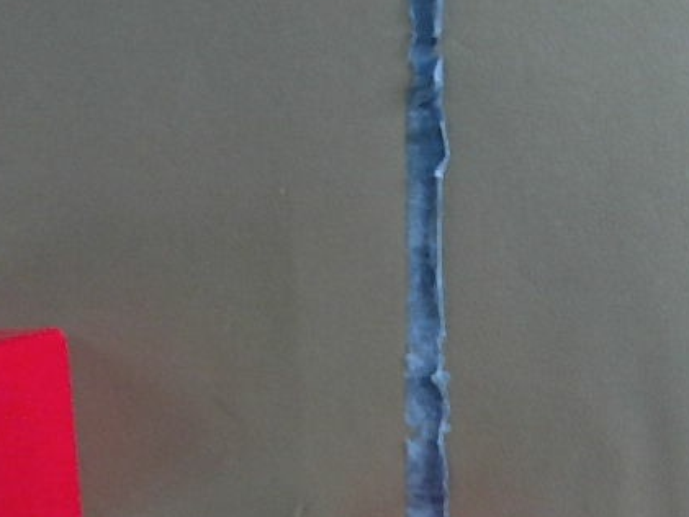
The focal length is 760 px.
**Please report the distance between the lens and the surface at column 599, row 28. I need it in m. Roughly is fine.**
0.16

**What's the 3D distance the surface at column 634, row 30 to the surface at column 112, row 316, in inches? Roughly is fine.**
5

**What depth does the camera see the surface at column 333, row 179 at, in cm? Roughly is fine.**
17

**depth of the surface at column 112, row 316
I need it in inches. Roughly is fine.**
7

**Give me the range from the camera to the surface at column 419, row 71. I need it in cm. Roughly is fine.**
17

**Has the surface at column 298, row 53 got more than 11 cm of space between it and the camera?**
yes

